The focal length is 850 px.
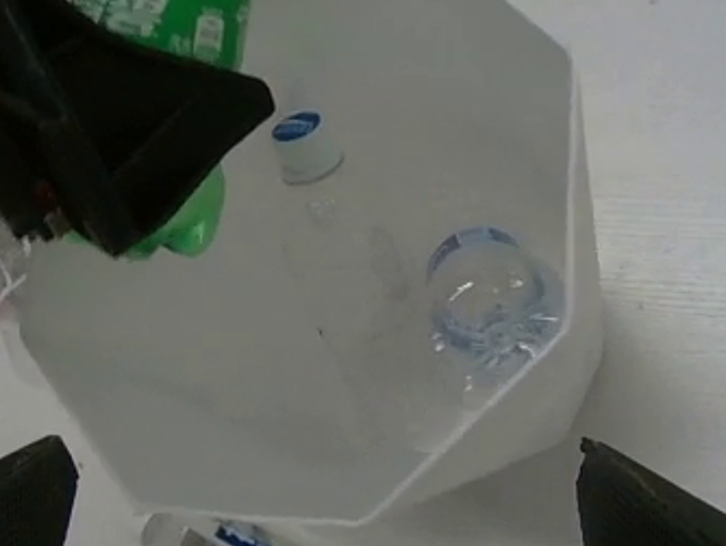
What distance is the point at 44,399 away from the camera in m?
0.692

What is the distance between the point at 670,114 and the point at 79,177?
40.9cm

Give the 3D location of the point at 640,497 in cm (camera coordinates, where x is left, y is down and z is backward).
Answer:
(-3.9, 3.1, -11.6)

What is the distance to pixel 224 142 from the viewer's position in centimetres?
30.1

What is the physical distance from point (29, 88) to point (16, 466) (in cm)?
14.9

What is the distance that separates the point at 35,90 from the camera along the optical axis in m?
0.245

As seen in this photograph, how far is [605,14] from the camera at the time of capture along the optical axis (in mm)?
585

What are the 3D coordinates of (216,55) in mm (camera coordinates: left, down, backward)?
(50, -74, -299)

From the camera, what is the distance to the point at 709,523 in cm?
10.3

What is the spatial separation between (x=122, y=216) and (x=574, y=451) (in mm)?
343

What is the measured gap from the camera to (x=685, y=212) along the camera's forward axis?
527 mm

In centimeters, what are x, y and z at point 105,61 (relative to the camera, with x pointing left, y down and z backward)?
(7.8, -6.4, -26.5)

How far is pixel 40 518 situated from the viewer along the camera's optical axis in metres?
0.131

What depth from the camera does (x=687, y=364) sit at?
0.500m

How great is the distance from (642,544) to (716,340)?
0.420 metres

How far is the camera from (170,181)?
287 mm
